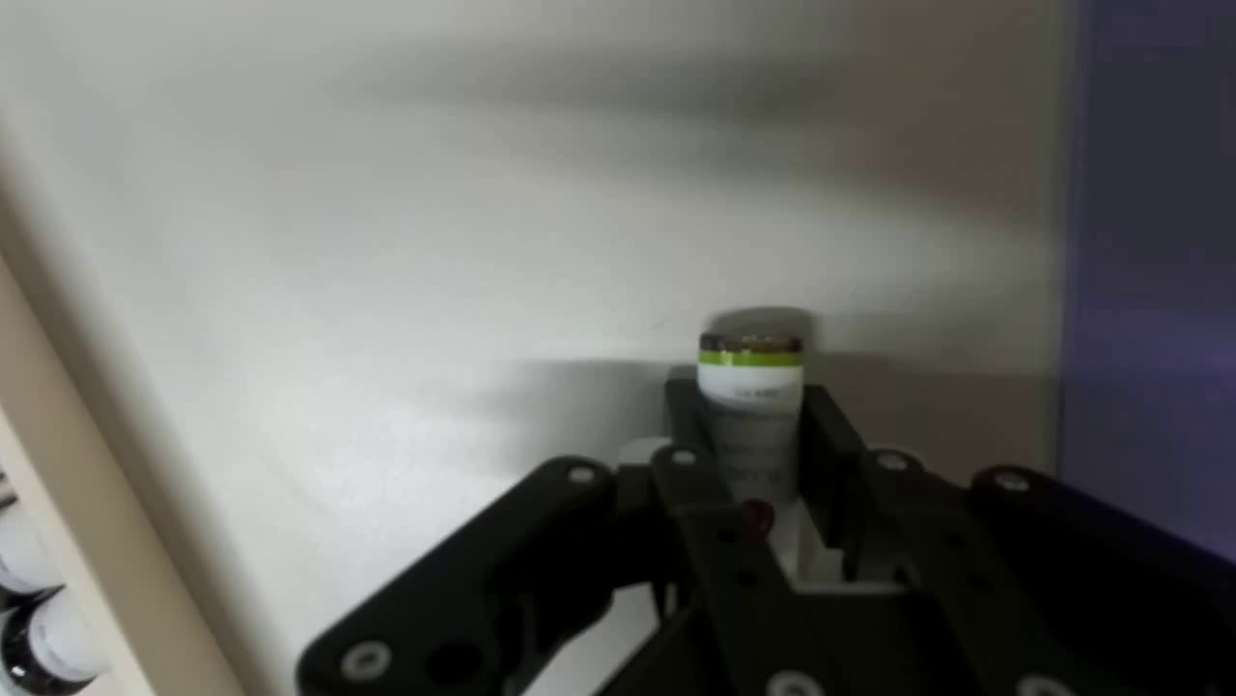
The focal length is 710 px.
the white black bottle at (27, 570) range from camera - 155 millimetres
